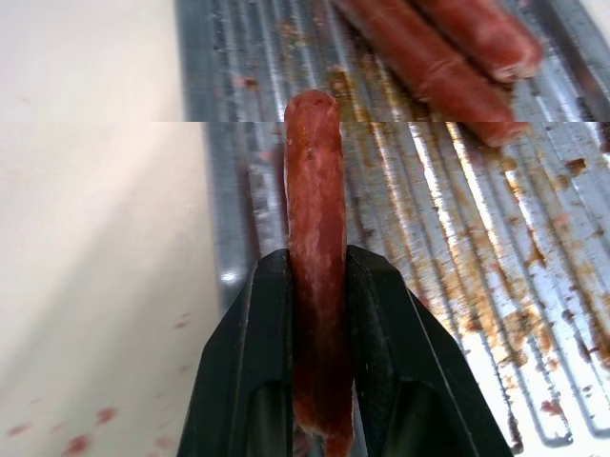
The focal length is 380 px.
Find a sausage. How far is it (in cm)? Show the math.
Position in the image: (433, 70)
Edges: (408, 86), (449, 45)
Size in pixels = √((449 − 408)² + (86 − 45)²) = 58 px
Actual size ≈ 2.3 cm
Distance from the camera = focal length × actual size ÷ size in pixels = 380 × 2.3 ÷ 58 = 15.1 cm
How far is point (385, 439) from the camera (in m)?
0.06
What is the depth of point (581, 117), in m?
0.14
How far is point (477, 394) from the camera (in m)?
0.06
